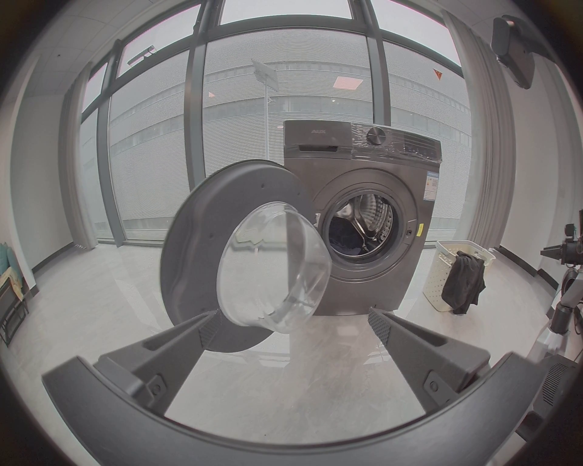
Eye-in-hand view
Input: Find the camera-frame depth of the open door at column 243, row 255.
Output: Around 259 mm
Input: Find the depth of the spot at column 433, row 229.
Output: Around 1314 mm
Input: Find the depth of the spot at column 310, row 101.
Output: Around 964 mm
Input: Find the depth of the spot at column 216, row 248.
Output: Around 223 mm
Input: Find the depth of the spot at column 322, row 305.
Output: Around 697 mm
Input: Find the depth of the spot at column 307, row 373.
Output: Around 468 mm
